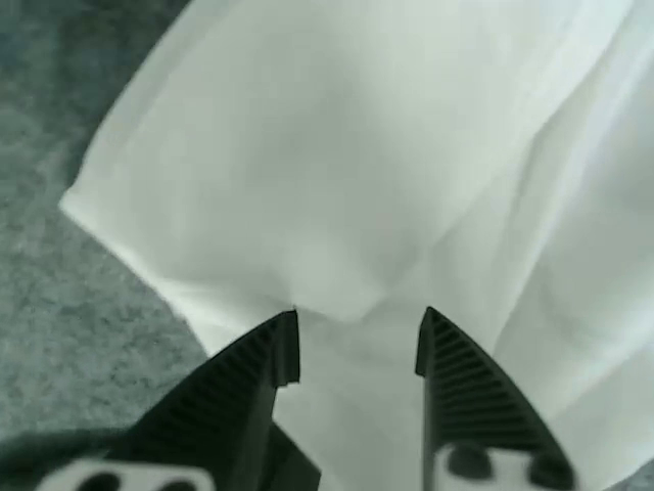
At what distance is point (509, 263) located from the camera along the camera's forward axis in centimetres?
15.4

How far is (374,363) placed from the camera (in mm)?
171

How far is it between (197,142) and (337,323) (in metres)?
0.08

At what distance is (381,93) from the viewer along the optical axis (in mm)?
127

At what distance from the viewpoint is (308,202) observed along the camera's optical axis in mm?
140

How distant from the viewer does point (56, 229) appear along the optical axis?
0.454 ft

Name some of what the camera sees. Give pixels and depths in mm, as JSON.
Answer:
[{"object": "white shirt", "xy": [337, 153], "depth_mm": 134}]

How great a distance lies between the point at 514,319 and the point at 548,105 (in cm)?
7.4

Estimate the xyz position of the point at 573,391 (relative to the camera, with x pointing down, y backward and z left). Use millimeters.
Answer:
(54, -174, -93)

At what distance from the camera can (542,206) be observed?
0.14 metres

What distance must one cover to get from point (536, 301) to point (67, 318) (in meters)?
0.16

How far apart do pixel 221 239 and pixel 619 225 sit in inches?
5.05

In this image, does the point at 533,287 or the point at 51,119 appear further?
the point at 533,287

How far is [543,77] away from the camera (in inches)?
5.03

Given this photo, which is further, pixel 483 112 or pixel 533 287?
pixel 533 287

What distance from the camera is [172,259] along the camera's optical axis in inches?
5.72

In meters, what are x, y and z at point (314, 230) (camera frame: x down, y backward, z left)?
(-0.005, -0.144, 0.003)

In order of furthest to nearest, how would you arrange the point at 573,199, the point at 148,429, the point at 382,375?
1. the point at 382,375
2. the point at 573,199
3. the point at 148,429
